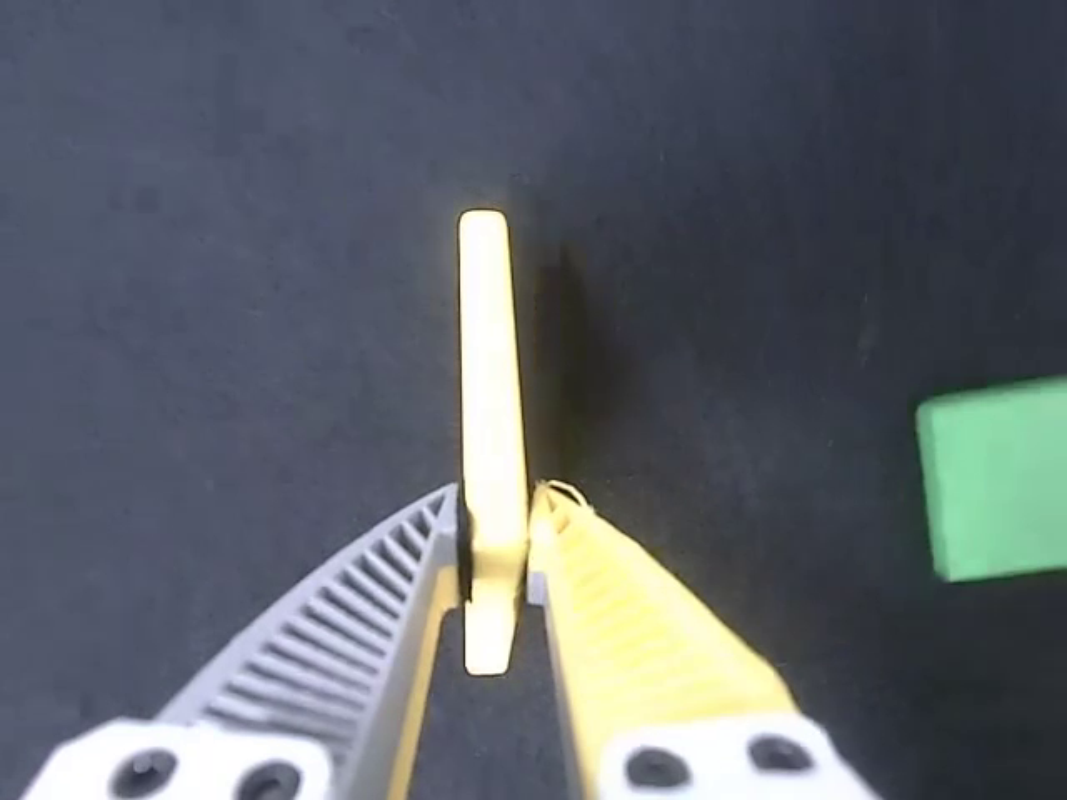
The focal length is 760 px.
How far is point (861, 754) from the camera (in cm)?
16.3
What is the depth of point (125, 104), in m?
0.162
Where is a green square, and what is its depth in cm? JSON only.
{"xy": [996, 480], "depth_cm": 14.3}
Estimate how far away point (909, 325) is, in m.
0.147
